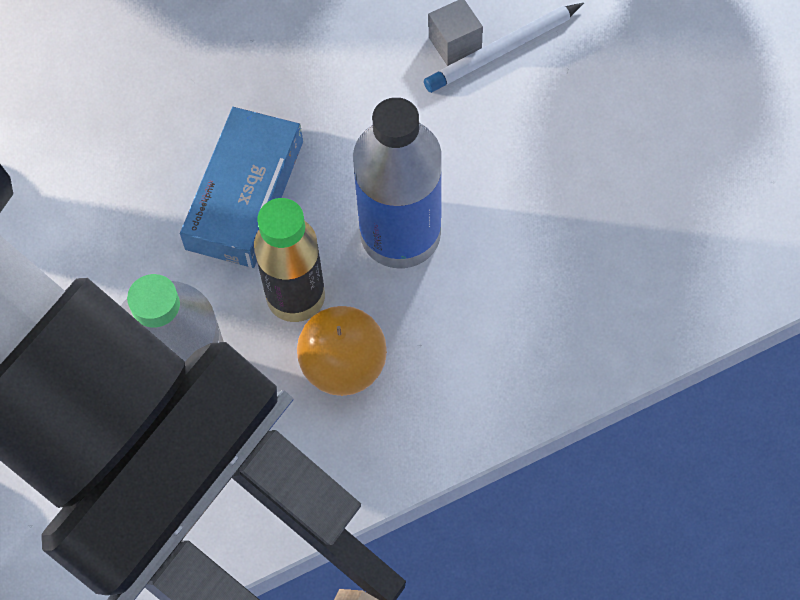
The camera sees the marker at (500, 47) at a depth of 44.6 inches.
Seen from the camera, of pixel (662, 325) and pixel (159, 389) the further one is pixel (662, 325).
The range from the camera to the bottle at (398, 186) is 38.0 inches.
The camera is separated from the cube at (455, 31) by 44.0 inches.
The depth of pixel (390, 164) is 37.6 inches.
From the camera's viewpoint, the closer of pixel (20, 425) and pixel (783, 104) is pixel (20, 425).
